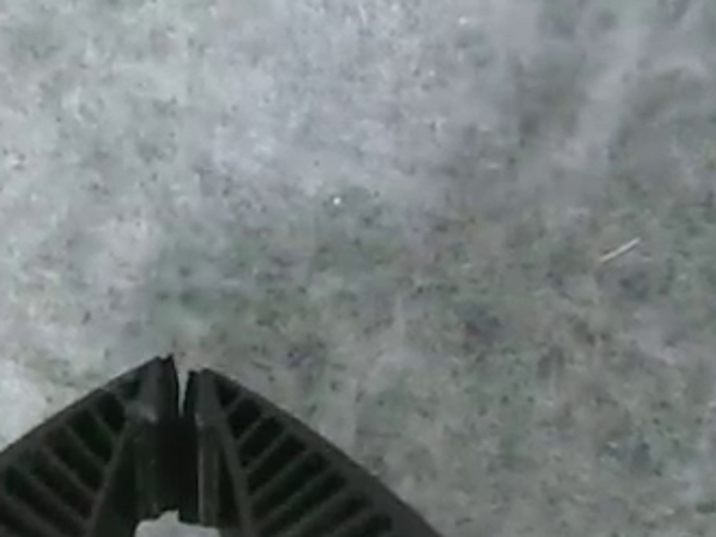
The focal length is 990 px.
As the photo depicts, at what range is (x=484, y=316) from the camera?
0.431ft

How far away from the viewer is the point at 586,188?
0.432 ft

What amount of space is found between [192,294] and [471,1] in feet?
0.171

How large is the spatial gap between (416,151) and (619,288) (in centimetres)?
3.1

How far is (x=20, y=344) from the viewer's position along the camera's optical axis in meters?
0.125

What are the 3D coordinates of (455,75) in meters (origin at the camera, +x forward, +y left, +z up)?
(0.129, -0.012, 0.025)

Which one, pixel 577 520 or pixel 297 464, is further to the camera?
pixel 577 520

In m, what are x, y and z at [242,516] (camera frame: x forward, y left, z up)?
(0.101, 0.012, -0.025)

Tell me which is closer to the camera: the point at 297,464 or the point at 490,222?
the point at 297,464

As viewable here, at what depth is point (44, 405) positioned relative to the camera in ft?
0.411

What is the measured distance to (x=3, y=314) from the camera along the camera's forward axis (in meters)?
0.124

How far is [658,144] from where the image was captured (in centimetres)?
13.2

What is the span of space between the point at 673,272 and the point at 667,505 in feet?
0.098

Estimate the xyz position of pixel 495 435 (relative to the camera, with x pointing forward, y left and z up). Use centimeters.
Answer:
(13.2, -1.7, -2.2)

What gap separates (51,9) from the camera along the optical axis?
12.2 centimetres

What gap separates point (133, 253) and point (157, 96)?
21mm

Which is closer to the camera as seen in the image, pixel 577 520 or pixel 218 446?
pixel 218 446

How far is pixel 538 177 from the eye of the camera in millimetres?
131

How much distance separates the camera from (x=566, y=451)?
134 mm
